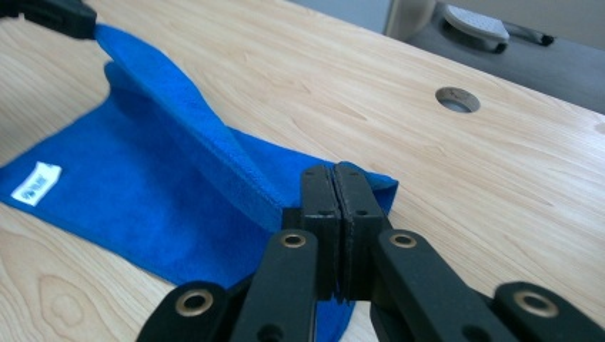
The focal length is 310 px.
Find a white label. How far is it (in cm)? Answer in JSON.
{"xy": [36, 184], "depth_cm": 24.3}
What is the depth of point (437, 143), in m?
0.303
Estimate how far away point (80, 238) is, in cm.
21.7
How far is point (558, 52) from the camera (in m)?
1.665
